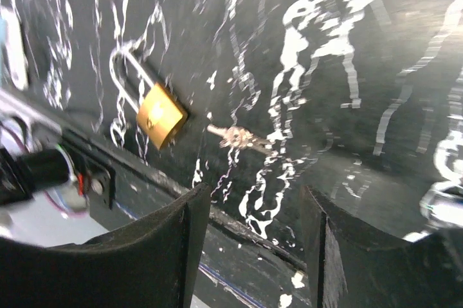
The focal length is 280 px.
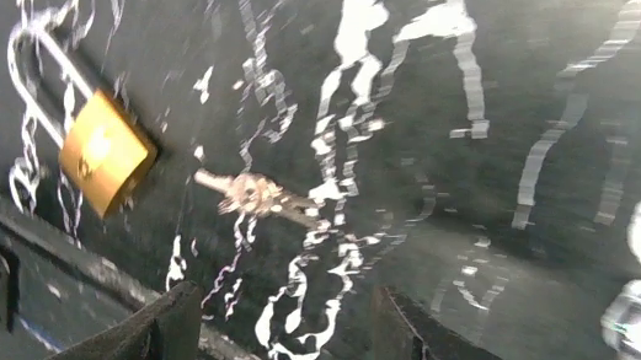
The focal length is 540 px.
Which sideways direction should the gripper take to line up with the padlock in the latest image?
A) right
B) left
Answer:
B
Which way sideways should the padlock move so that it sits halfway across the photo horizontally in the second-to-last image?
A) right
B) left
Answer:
A
